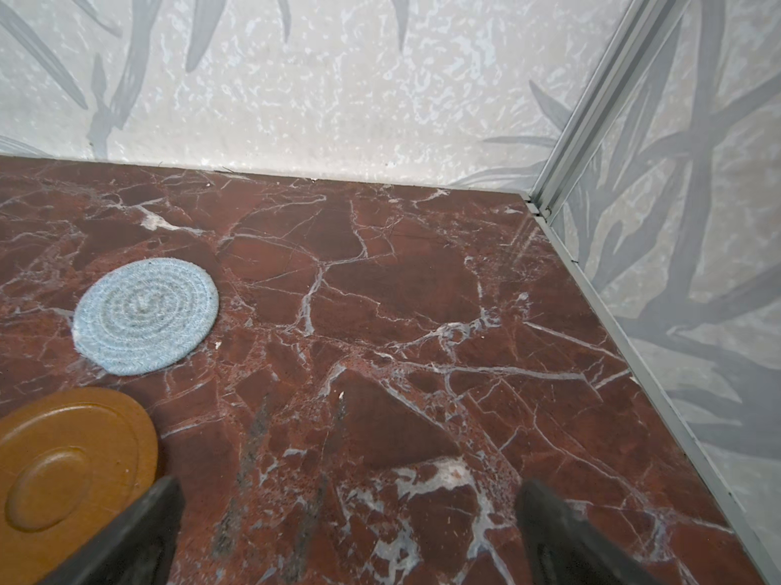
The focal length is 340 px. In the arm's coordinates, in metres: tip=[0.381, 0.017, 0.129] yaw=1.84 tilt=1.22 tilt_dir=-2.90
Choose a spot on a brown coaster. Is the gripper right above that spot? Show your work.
Brown coaster: at (62, 464)
Where the gripper would land: (325, 565)
Offset right in the image ≈ -0.153 m
Offset up in the image ≈ 0.043 m
Image right, in the arm's axes = (cos(yaw), sin(yaw)) = (cos(1.84), sin(1.84)) = (-0.266, 0.964)
Image up, in the arm's axes = (-sin(yaw), cos(yaw)) = (-0.964, -0.266)
Move = offset right × image right + offset up × image up = -0.153 × (-0.266, 0.964) + 0.043 × (-0.964, -0.266) = (-0.001, -0.159) m
Goal = tip + move = (0.381, 0.017) + (-0.001, -0.159) = (0.380, -0.142) m
Length of the move = √((-0.001)² + (-0.159)²) = 0.159 m
Lined up (within 0.02 m)? 0.159 ≥ 0.02, so no
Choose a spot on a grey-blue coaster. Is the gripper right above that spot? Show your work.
Grey-blue coaster: at (145, 314)
Where the gripper would land: (325, 565)
Offset right in the image ≈ -0.147 m
Offset up in the image ≈ 0.149 m
Image right, in the arm's axes = (cos(yaw), sin(yaw)) = (cos(1.84), sin(1.84)) = (-0.266, 0.964)
Image up, in the arm's axes = (-sin(yaw), cos(yaw)) = (-0.964, -0.266)
Move = offset right × image right + offset up × image up = -0.147 × (-0.266, 0.964) + 0.149 × (-0.964, -0.266) = (-0.105, -0.181) m
Goal = tip + move = (0.381, 0.017) + (-0.105, -0.181) = (0.276, -0.164) m
Length of the move = √((-0.105)² + (-0.181)²) = 0.209 m
Lined up (within 0.02 m)? 0.209 ≥ 0.02, so no
